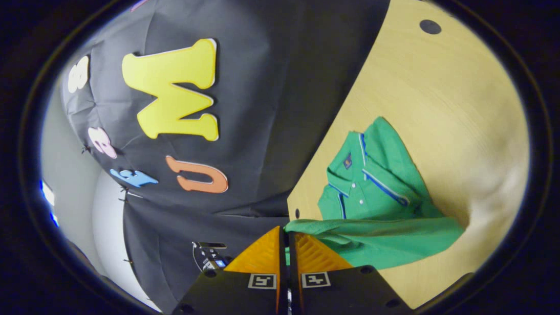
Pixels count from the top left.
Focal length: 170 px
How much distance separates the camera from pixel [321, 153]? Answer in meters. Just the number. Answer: 0.541
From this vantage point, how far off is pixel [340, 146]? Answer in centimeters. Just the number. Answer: 43.0
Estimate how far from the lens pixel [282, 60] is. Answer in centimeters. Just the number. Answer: 31.8
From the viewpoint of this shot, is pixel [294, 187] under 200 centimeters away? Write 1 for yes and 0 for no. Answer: 1
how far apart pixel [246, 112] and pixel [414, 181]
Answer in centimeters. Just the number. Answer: 42.8
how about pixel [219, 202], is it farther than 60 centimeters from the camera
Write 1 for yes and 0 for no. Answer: 1
